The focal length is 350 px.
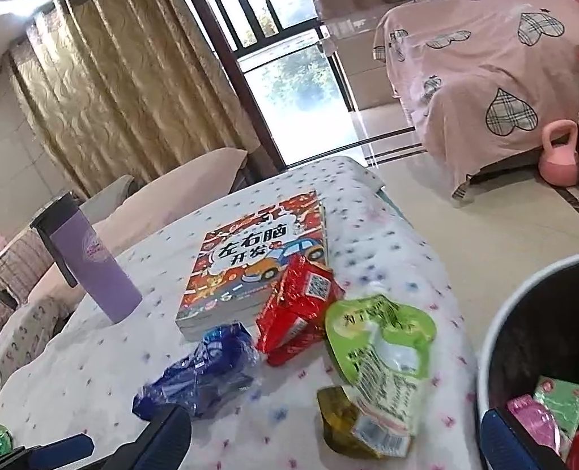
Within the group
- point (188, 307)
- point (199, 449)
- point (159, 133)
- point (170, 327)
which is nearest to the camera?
point (199, 449)

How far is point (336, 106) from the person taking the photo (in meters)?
3.511

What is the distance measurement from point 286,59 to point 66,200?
135.68 inches

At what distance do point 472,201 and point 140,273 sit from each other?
116.8cm

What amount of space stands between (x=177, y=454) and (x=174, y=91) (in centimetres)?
235.1

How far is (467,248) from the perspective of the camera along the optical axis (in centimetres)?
100.3

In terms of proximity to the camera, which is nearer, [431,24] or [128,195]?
[431,24]

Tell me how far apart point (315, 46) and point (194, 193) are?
246.7cm

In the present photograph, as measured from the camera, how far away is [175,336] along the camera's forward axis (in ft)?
1.161

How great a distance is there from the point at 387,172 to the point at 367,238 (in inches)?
59.85

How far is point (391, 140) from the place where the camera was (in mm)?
2229

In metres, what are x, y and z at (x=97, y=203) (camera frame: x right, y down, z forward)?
(-1.435, -0.298, 2.336)

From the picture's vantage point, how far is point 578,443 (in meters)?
0.161

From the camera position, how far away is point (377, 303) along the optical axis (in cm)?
23.2

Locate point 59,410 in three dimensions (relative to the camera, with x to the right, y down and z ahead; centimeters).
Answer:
(-31.5, 20.6, 34.4)

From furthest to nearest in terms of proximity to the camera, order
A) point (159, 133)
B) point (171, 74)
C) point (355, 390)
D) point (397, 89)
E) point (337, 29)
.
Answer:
point (337, 29) → point (159, 133) → point (171, 74) → point (397, 89) → point (355, 390)

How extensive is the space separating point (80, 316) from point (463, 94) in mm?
1292

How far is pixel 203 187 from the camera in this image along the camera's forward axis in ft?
5.577

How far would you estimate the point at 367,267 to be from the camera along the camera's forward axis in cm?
30.4

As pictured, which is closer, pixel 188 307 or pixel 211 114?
pixel 188 307

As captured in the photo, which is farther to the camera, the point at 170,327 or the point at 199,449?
the point at 170,327

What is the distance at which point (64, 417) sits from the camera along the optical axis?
1.072ft

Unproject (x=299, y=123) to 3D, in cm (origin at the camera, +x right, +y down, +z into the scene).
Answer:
(8.5, -118.8, 357.8)
